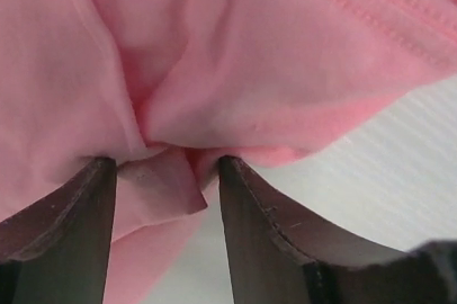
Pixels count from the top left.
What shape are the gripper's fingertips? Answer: tapered, with narrow blunt tips
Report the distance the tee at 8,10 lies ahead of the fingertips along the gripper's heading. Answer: 28 mm
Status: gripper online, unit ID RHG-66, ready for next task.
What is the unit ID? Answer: RHG-66
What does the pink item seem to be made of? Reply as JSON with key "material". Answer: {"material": "fabric"}
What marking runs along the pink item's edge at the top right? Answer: a line of stitching
